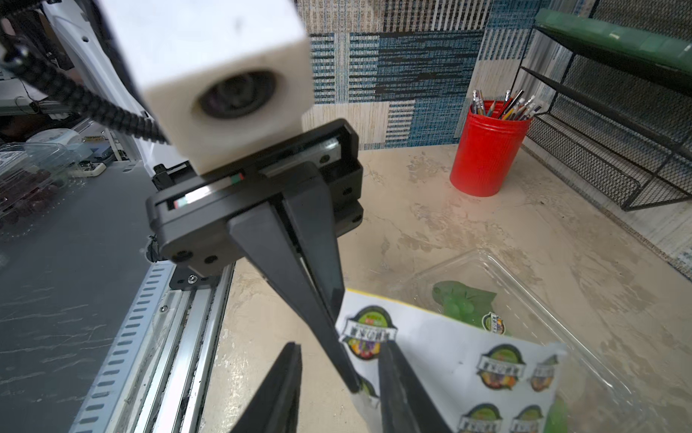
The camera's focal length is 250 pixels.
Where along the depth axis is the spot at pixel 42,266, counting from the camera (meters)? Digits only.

0.41

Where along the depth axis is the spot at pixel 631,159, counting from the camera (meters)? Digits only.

0.49

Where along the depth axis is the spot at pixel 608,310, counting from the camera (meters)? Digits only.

0.37

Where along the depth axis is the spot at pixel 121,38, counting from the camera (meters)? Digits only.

0.04

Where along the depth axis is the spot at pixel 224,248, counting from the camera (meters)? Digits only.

0.12

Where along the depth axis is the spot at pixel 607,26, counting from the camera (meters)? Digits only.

0.38

